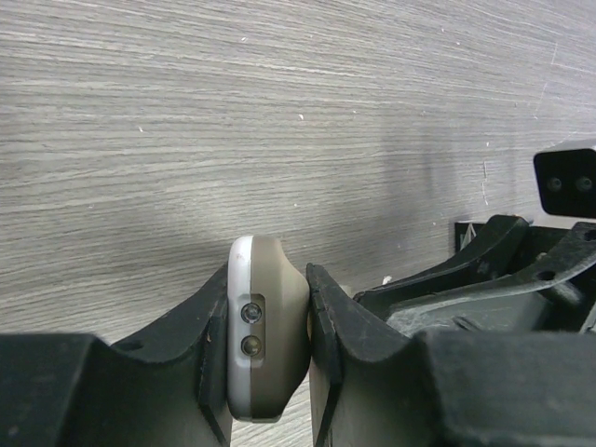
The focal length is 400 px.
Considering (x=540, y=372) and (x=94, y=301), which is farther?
(x=94, y=301)

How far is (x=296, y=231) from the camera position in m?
0.24

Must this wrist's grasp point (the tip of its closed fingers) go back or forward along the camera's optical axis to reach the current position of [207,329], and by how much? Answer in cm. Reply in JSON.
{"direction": "back", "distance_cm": 6.2}

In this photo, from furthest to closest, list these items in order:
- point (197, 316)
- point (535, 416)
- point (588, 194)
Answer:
1. point (588, 194)
2. point (197, 316)
3. point (535, 416)

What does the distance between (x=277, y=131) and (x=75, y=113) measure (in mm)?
106

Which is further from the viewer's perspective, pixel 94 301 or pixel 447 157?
pixel 447 157

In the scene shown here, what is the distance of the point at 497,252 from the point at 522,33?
27.9cm

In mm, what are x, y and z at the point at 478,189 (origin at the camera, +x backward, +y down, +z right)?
(-360, -30, 158)

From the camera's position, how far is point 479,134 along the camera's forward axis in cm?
35.7

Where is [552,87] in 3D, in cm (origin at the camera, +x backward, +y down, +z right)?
(-43.9, -14.5, 27.1)

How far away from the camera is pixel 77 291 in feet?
0.56

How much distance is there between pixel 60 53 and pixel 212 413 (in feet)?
0.53

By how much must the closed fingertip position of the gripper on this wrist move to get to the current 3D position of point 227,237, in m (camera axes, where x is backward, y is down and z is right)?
(-0.067, -0.011, -0.027)

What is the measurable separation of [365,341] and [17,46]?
176mm

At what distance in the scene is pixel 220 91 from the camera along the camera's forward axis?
0.690 ft

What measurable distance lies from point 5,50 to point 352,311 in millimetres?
168

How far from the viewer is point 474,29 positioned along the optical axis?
349 mm

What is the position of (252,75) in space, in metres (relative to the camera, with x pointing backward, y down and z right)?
(-0.221, -0.082, -0.025)

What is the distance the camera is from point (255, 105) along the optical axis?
0.22 m

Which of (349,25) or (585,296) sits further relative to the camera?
(349,25)

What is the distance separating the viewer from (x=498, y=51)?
1.224 feet

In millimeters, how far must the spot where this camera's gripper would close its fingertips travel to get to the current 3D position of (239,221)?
76

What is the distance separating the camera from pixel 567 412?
3.1 centimetres

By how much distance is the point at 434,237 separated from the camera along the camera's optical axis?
32.4 cm

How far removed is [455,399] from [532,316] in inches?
7.43

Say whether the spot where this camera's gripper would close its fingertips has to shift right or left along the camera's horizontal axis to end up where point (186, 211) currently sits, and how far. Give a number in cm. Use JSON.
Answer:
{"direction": "left", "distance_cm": 4.6}

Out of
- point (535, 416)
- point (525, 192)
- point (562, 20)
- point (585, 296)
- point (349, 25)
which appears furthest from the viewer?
point (562, 20)
